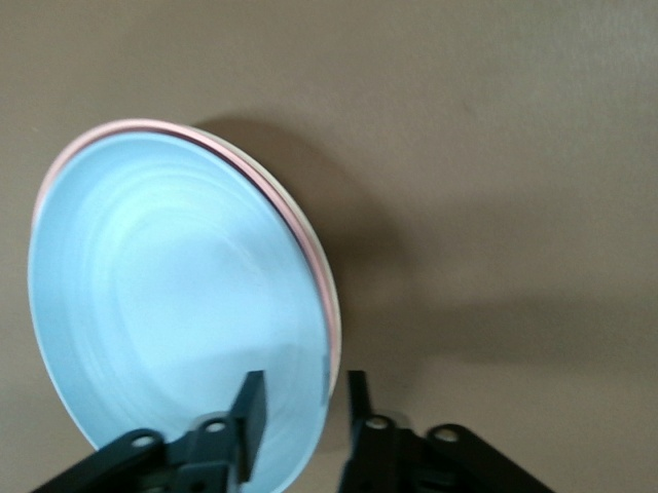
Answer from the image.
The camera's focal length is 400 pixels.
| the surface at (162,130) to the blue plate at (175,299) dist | 8.5 centimeters |
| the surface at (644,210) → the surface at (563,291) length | 4.2 centimeters |
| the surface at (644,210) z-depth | 15.0 centimeters |
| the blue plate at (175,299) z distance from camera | 20.5 centimeters |
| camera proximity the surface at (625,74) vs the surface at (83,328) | the surface at (625,74) |
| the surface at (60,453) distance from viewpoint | 31.9 centimeters |
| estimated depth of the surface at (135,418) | 21.8 centimeters |
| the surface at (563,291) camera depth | 16.7 centimeters |
